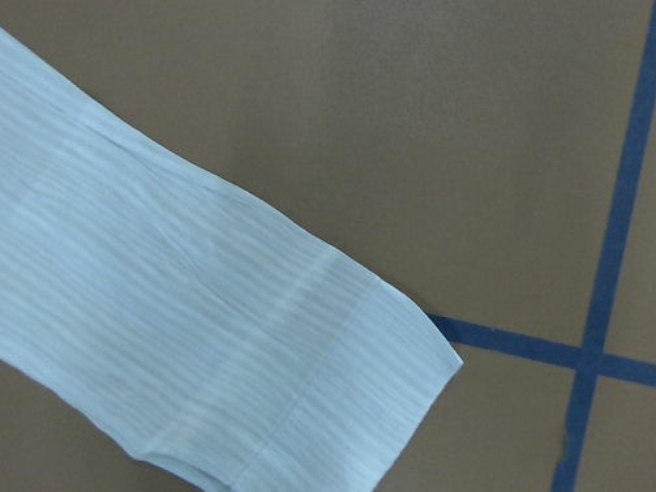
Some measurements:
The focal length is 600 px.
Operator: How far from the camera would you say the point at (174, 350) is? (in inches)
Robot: 10.6in
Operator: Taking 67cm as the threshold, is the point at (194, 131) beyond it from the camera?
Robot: no
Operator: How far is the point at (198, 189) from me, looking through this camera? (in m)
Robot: 0.268m
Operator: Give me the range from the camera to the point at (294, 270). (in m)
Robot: 0.266m
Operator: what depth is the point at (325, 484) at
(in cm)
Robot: 26.2cm
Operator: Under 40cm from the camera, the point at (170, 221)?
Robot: yes
